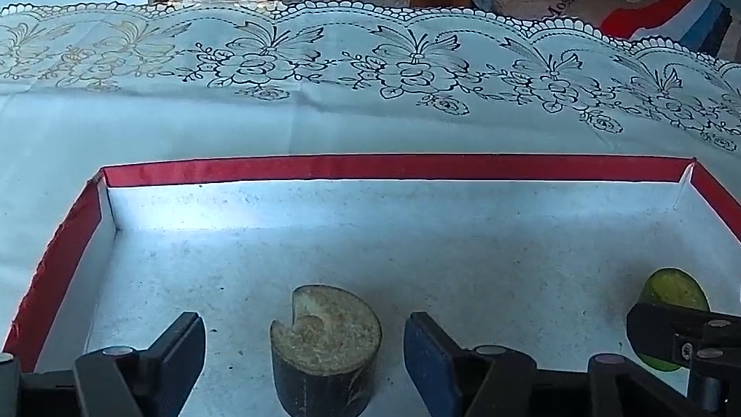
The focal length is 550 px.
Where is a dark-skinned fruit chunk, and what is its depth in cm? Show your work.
Pixel: (326, 368)
Edge pixels: (270, 348), (373, 366)
Apparent size = sqrt((373 - 270)^2 + (366 - 348)^2) = 105 px
Actual size ≈ 3.0 cm
Depth = focal length * actual size / apparent size = 550 * 3.0 / 105 = 15.7 cm
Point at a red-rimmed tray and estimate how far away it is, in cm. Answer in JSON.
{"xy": [385, 168], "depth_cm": 24.2}
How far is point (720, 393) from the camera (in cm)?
10.7
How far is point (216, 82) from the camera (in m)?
0.377
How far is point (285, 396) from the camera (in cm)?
16.6
